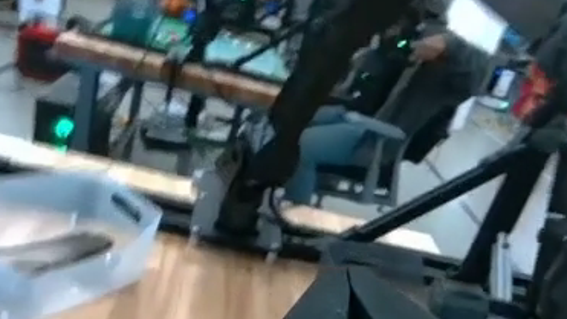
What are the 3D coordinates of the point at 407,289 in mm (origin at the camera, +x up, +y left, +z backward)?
(-168, -160, -621)

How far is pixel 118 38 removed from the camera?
1.745 metres

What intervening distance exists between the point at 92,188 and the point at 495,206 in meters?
0.538

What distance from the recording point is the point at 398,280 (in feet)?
2.068

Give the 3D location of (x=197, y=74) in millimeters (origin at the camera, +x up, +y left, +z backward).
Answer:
(275, 276, -1648)

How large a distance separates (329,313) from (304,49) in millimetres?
485

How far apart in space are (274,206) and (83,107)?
1.281m

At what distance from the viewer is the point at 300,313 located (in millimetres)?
78

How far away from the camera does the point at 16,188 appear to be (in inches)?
22.30

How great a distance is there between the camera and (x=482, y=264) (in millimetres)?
704

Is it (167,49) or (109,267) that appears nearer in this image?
(109,267)

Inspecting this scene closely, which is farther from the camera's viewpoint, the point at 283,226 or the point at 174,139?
the point at 174,139

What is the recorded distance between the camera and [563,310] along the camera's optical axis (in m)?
0.279

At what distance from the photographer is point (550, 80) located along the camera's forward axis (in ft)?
1.031

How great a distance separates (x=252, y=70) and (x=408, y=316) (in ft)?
5.761

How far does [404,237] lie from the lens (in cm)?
84.0

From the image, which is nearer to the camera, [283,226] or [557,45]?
[557,45]

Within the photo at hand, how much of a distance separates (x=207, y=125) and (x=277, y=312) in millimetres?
2250

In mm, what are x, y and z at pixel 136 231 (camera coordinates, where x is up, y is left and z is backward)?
(-84, 171, -579)

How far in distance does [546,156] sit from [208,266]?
18.32 inches

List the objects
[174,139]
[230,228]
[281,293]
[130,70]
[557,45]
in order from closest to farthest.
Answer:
[557,45], [281,293], [230,228], [130,70], [174,139]

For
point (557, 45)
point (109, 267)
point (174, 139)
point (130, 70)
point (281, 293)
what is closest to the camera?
point (557, 45)

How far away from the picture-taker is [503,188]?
0.670 metres
